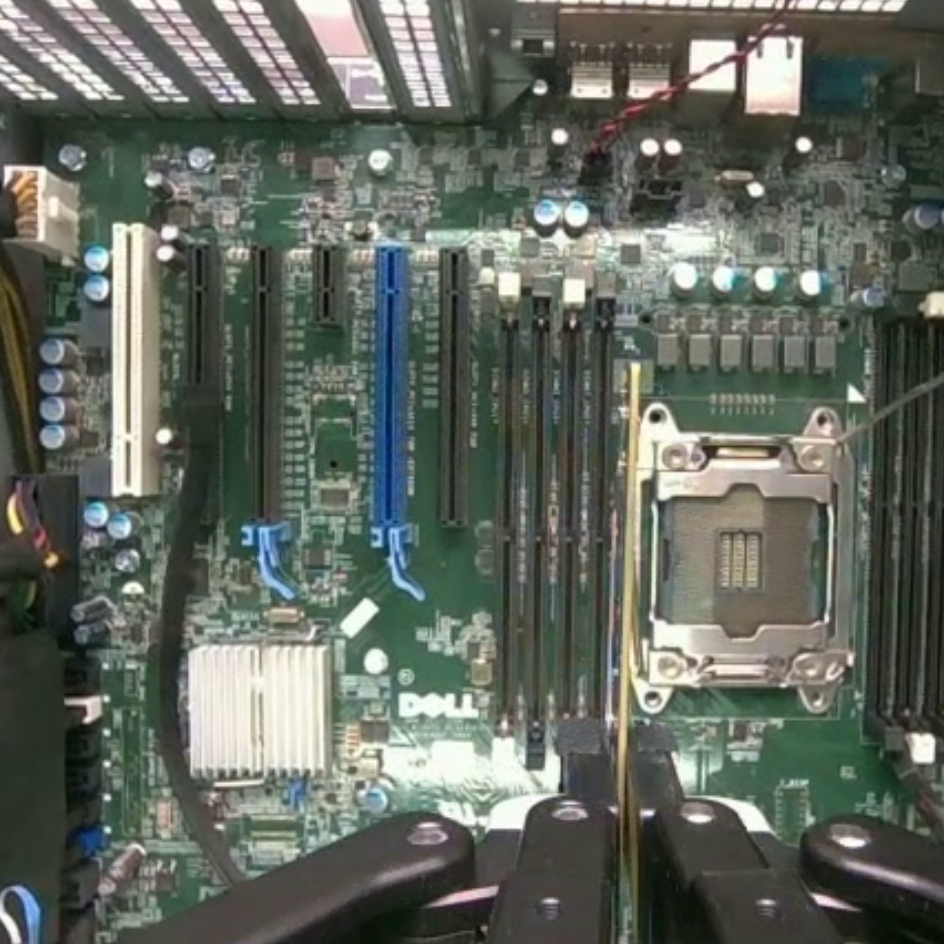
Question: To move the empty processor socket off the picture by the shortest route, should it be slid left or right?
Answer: right

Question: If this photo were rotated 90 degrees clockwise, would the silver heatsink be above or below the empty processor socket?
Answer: above

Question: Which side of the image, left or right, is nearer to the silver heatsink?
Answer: left

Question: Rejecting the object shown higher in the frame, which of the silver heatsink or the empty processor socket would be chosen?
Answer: the silver heatsink

